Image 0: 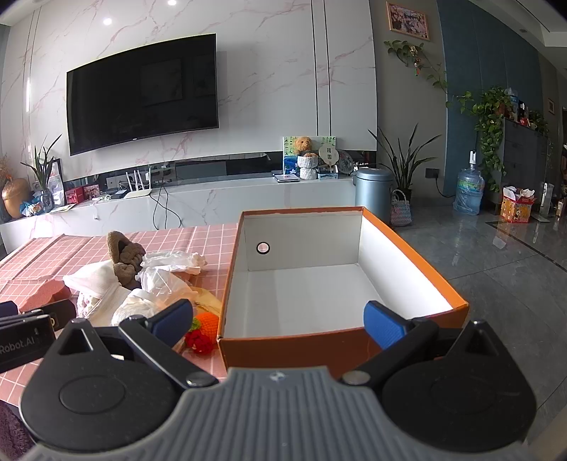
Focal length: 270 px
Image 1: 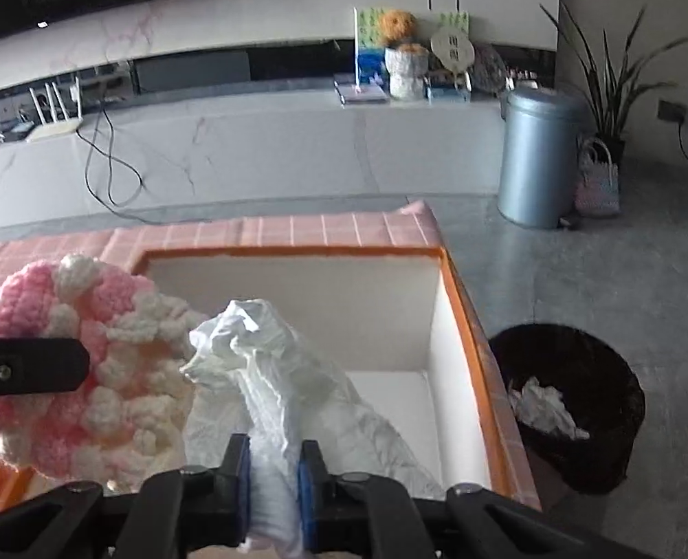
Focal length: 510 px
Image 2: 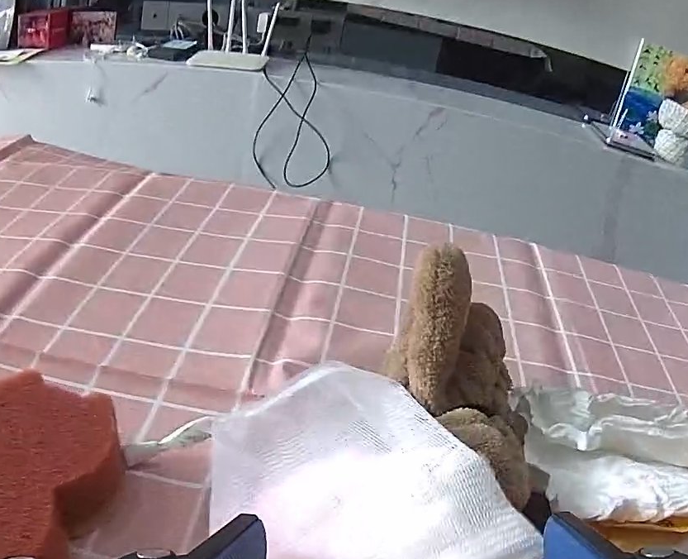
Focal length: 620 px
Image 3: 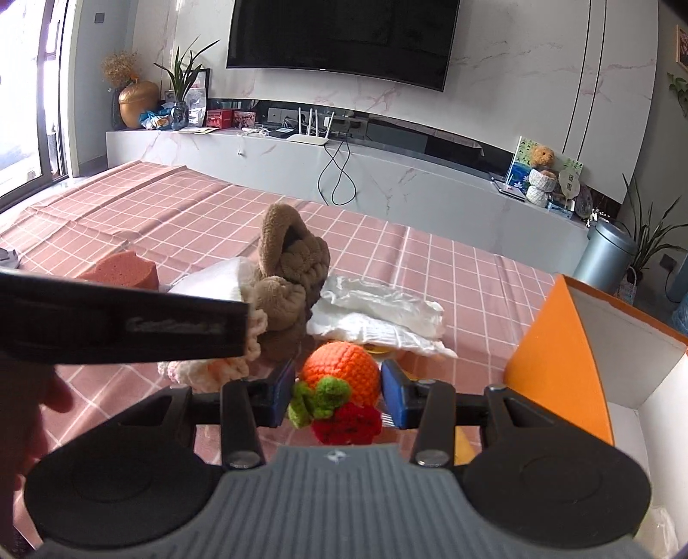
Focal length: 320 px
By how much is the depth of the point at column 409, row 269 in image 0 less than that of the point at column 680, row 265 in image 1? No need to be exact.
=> 1.1 m
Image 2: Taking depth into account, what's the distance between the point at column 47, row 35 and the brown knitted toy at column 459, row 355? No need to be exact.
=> 1.8 m
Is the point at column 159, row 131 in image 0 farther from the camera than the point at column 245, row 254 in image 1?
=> yes
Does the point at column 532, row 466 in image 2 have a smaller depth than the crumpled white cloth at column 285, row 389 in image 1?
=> no
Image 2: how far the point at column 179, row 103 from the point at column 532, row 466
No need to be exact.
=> 1.4 m
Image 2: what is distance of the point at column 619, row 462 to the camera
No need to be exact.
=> 0.2 m
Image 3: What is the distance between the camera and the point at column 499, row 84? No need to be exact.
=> 1.2 m
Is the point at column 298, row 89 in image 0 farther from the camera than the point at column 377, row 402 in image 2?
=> yes
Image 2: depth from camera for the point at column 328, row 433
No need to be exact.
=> 0.2 m
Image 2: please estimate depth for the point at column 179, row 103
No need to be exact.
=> 1.5 m
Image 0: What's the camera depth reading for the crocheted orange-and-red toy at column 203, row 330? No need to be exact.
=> 0.3 m
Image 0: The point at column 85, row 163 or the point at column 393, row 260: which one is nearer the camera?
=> the point at column 393, row 260
